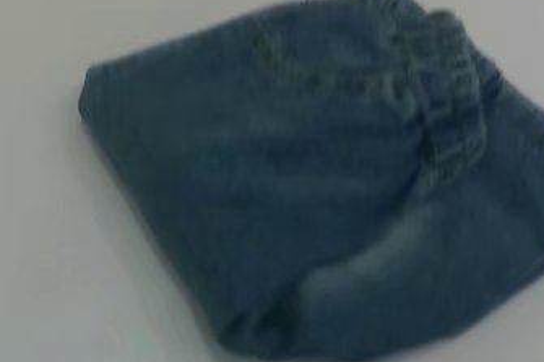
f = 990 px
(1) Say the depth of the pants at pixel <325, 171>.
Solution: Close to 60.5 centimetres.
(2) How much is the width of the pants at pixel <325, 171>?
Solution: Around 24.6 centimetres, I'd say.
